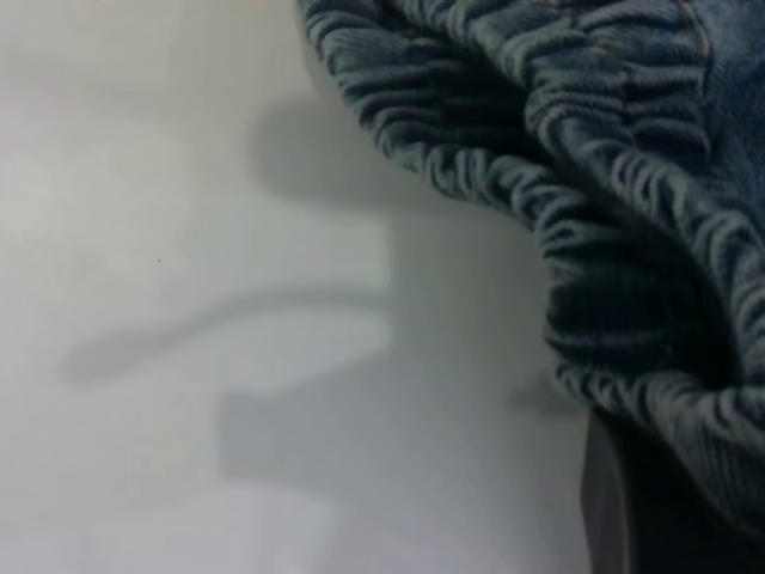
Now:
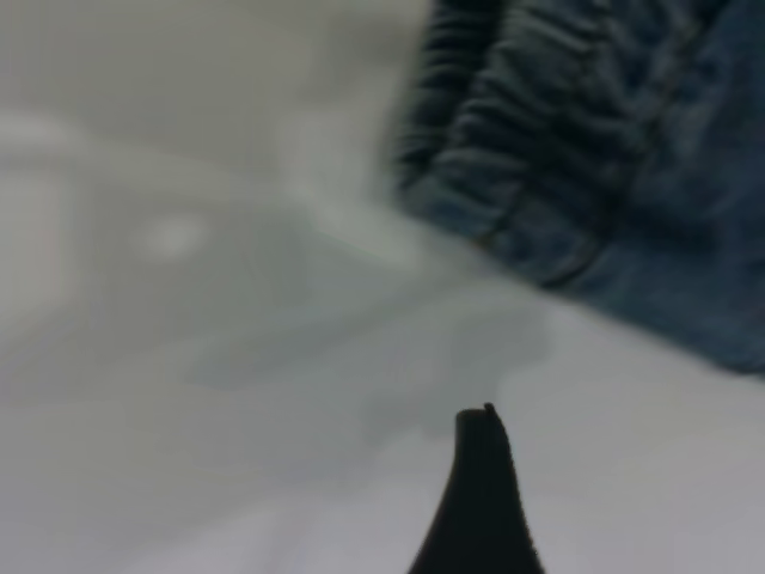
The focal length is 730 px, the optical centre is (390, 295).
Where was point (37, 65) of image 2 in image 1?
out of view
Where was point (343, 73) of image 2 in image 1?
out of view
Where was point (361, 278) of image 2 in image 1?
[280, 81]
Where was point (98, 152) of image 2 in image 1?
out of view
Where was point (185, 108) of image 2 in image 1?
out of view
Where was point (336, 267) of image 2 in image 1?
[251, 73]
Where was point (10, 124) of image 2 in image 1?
out of view
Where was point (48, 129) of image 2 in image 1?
out of view
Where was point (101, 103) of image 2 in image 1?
out of view
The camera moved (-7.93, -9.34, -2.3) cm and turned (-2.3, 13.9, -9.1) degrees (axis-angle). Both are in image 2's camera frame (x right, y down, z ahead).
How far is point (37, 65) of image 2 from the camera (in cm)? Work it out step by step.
Same point in image 1: out of view, so can't triangulate
Depth ≈ 23.8 cm
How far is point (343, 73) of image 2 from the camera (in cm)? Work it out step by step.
Same point in image 1: out of view, so can't triangulate
Depth ≈ 26.8 cm
